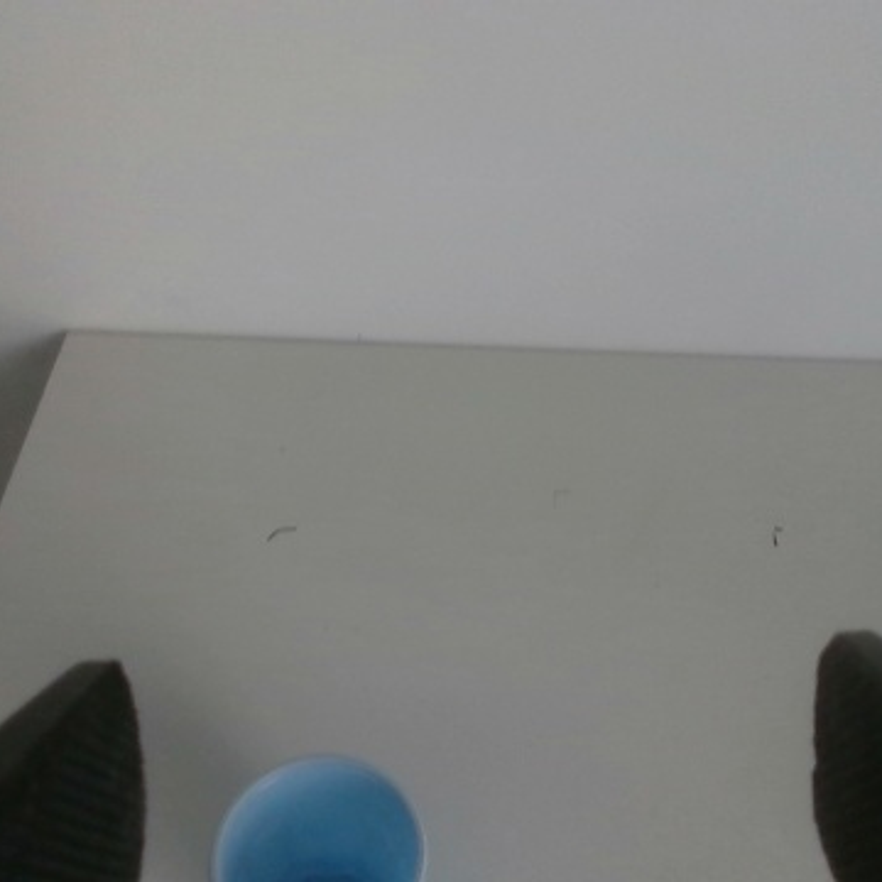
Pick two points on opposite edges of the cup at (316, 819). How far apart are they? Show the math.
Physical span ≈ 6.5 cm
Edges: (224, 819), (415, 819)
Span in pixels = 415 - 224 = 191 px
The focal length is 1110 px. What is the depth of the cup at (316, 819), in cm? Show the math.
Depth = focal length · physical span / span in pixels = 1110 · 6.5 / 191 = 37.8 cm
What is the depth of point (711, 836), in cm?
46.3
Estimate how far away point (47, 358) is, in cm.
68.9
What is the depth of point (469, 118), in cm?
56.4
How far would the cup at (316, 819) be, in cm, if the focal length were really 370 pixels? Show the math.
Depth = focal length · physical span / span in pixels = 370 · 6.5 / 191 = 12.6 cm
